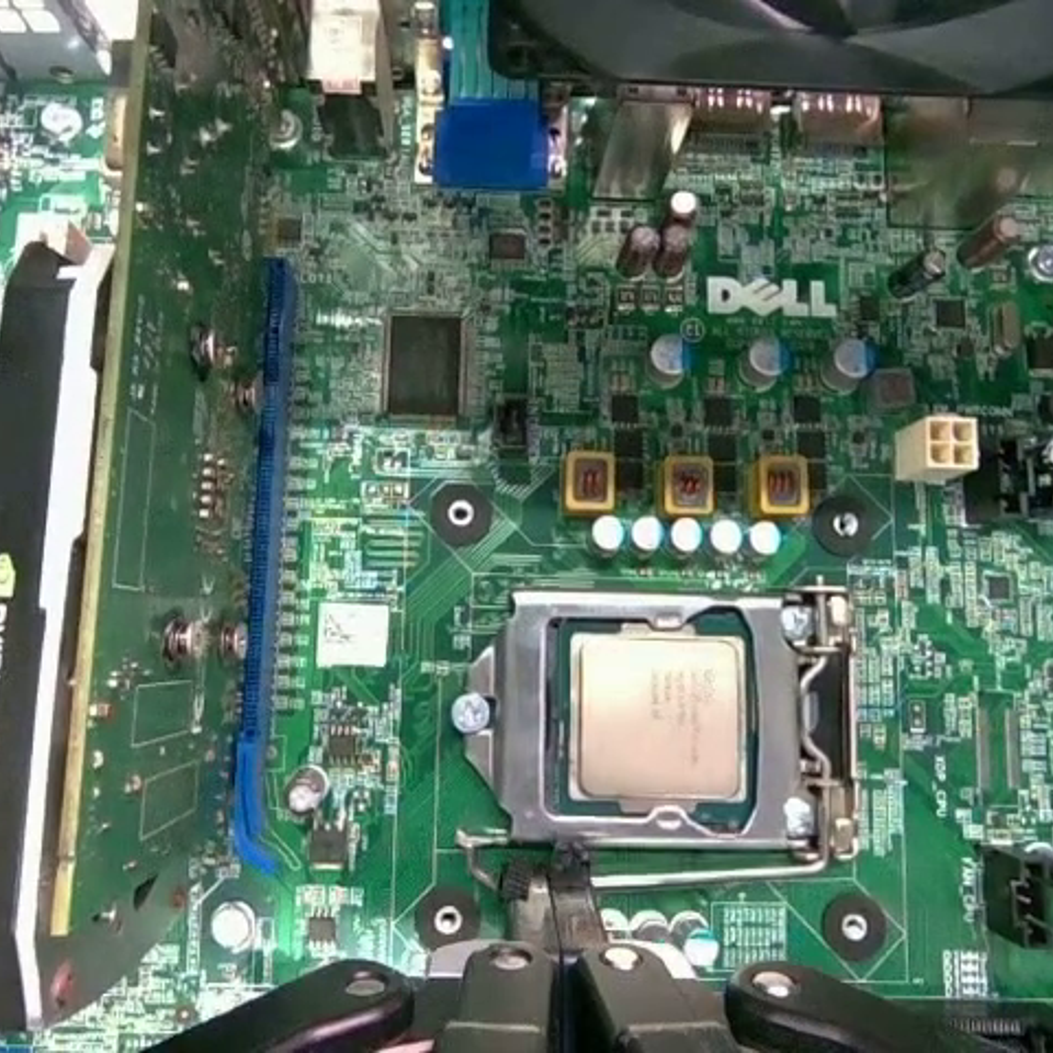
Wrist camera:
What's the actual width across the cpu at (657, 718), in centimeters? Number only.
3.2

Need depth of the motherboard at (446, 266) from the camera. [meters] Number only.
0.176

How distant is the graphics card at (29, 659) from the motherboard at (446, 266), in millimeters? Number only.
114

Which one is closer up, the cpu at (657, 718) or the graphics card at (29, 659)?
graphics card

